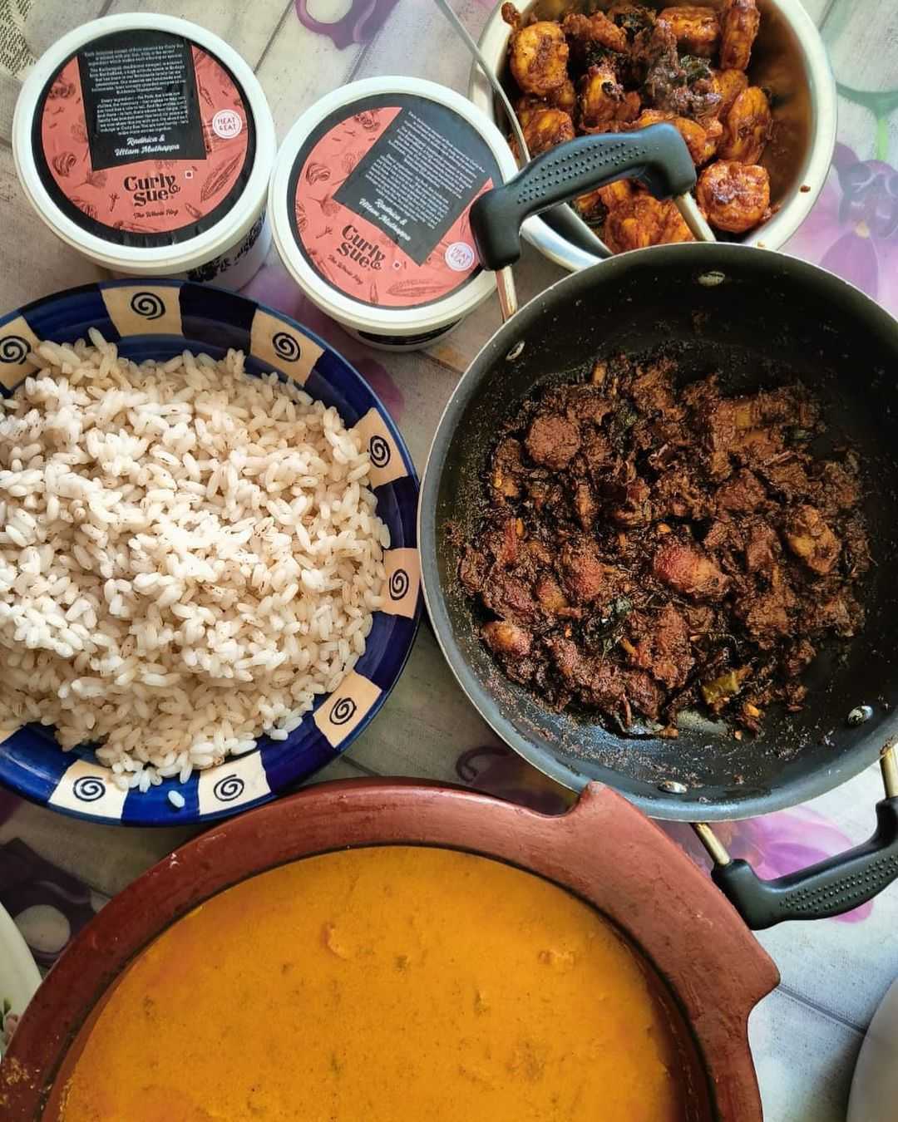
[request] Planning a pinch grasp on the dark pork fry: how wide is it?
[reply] Approx. 18cm
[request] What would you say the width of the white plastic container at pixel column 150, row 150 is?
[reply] Approx. 11cm
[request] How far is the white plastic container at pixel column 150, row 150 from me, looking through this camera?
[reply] Approx. 57cm
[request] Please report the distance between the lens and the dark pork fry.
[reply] Approx. 59cm
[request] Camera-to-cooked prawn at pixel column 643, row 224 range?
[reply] Approx. 60cm
